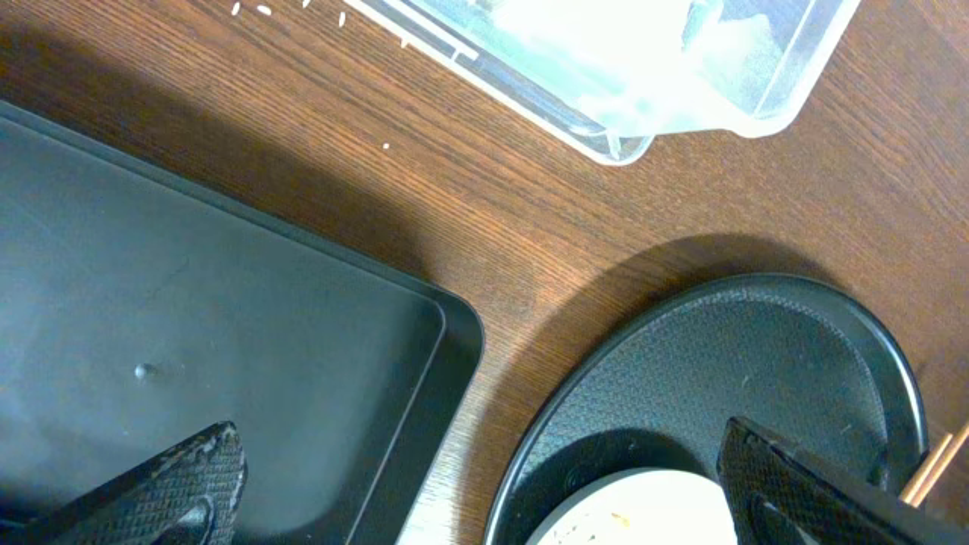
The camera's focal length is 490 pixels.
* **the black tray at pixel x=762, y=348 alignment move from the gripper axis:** right 190 mm and down 122 mm
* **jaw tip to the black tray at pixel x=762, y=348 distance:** 307 mm
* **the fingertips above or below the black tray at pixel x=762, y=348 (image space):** below
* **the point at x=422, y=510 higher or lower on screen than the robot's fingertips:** lower
